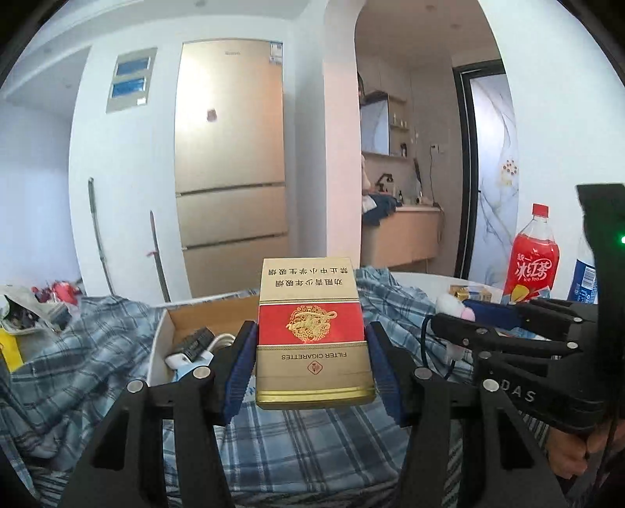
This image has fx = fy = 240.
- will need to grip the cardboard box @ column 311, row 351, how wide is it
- roughly 5 centimeters
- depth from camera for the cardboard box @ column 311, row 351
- roughly 11 centimeters
